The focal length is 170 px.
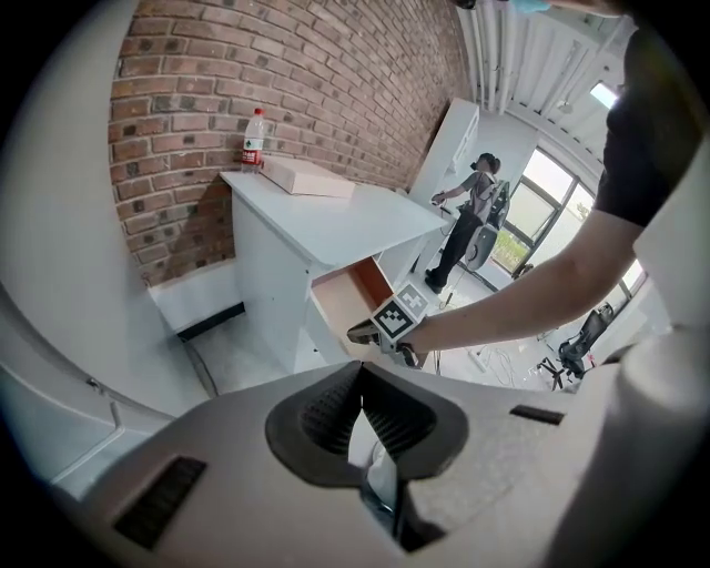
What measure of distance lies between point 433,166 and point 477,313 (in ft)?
6.045

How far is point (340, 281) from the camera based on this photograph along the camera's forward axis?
563 millimetres

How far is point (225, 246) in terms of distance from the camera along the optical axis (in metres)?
0.626

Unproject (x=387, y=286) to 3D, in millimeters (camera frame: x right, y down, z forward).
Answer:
(105, 21, 586)

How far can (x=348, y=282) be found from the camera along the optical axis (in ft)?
1.931

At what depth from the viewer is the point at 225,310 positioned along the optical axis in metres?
0.757

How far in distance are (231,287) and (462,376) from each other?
1.648 m

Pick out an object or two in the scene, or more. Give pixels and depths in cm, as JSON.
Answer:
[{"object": "white desk", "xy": [333, 226], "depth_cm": 34.8}, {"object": "flat box", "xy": [305, 176], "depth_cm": 40.6}, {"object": "person", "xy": [470, 210], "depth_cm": 140.2}, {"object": "drawer", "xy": [345, 300], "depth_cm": 55.1}, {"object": "red-capped bottle", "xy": [255, 139], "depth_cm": 40.1}]

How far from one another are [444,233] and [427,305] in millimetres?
1684

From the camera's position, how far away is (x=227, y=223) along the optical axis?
576 millimetres

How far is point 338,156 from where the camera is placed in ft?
2.636

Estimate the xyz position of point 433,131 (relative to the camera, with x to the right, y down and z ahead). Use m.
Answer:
(0.785, -1.569, 1.317)

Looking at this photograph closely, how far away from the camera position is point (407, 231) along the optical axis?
52.9cm

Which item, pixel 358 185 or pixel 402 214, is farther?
pixel 358 185

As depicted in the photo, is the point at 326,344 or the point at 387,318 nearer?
the point at 387,318

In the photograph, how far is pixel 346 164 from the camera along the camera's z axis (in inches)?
34.76

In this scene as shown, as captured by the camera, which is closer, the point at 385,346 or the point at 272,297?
the point at 385,346

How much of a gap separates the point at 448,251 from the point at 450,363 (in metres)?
1.127
